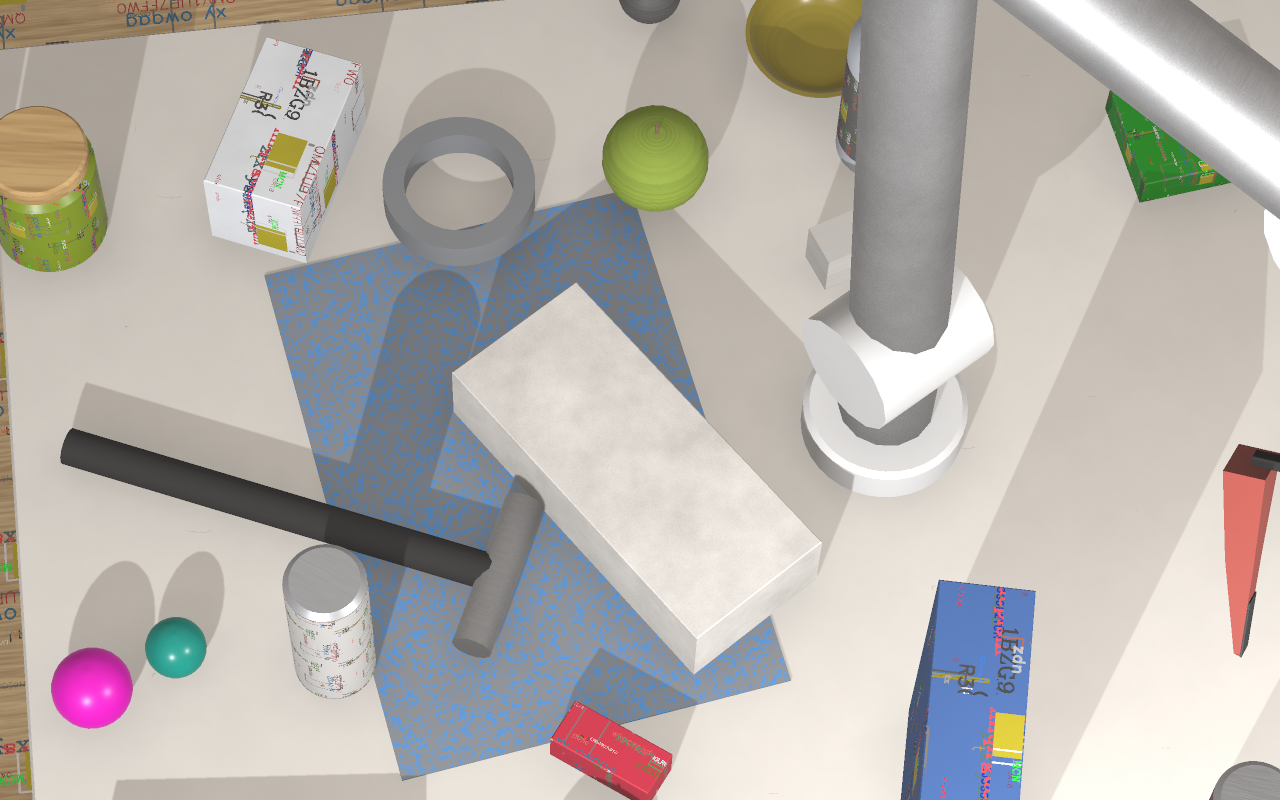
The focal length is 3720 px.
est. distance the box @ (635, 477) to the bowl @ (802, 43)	40 centimeters.
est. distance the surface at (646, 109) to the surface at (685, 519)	31 centimeters.
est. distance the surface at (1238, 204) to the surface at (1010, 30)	21 centimeters.
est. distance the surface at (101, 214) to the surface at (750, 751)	58 centimeters.
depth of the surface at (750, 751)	241 centimeters.
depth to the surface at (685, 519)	242 centimeters.
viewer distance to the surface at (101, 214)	254 centimeters.
